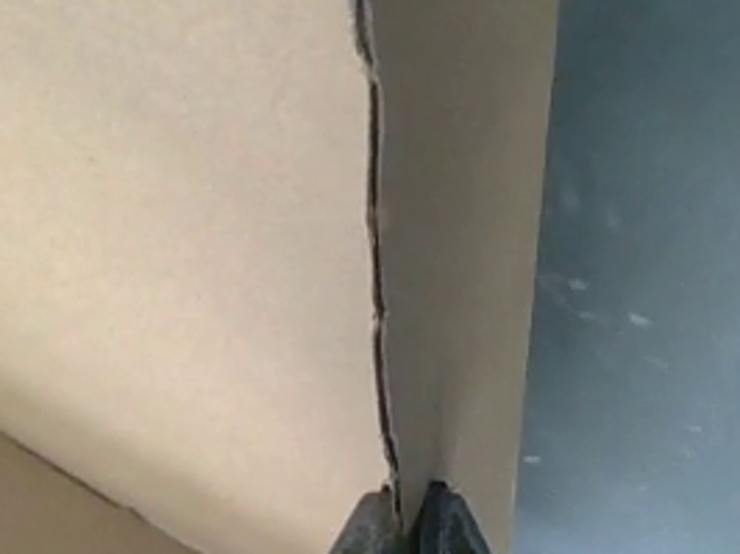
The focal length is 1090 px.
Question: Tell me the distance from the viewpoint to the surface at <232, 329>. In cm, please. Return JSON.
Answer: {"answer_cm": 22.4}

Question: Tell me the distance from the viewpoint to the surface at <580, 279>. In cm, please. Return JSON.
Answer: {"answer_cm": 22.2}

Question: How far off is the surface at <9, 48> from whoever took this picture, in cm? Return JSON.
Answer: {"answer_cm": 20.2}

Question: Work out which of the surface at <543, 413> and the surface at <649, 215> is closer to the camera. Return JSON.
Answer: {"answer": "surface at <649, 215>"}

